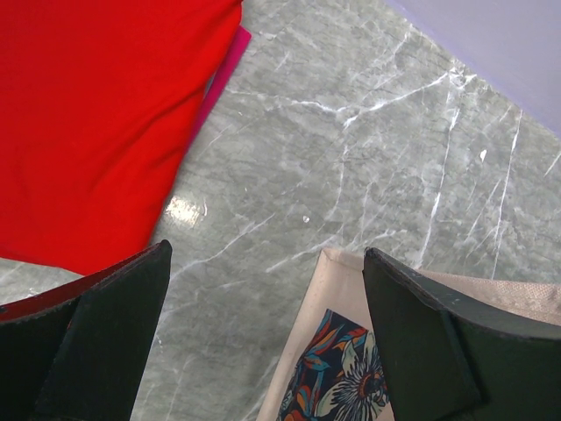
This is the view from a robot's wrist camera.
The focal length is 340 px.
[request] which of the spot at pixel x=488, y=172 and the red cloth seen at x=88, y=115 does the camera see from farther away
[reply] spot at pixel x=488, y=172
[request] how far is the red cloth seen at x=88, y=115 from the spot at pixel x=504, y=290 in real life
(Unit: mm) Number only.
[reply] 285
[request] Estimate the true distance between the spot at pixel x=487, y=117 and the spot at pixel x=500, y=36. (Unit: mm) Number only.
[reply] 95
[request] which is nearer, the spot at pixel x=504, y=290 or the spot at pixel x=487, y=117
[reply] spot at pixel x=504, y=290
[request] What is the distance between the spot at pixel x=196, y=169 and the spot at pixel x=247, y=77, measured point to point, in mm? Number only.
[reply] 108
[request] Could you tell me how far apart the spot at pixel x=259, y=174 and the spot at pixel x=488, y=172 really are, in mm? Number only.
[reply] 298
